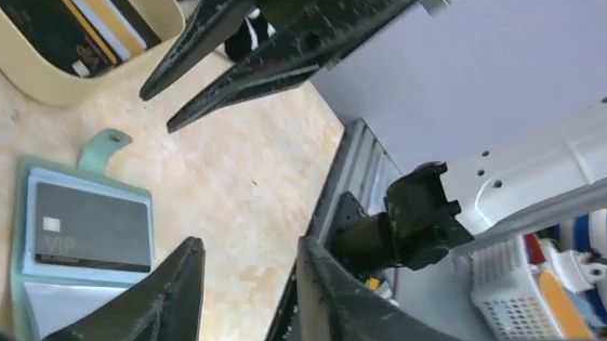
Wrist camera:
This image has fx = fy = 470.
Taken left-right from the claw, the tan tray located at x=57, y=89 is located one hundred thirty-one millimetres to the left.
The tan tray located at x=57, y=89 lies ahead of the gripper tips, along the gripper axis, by one hundred seventy-five millimetres.
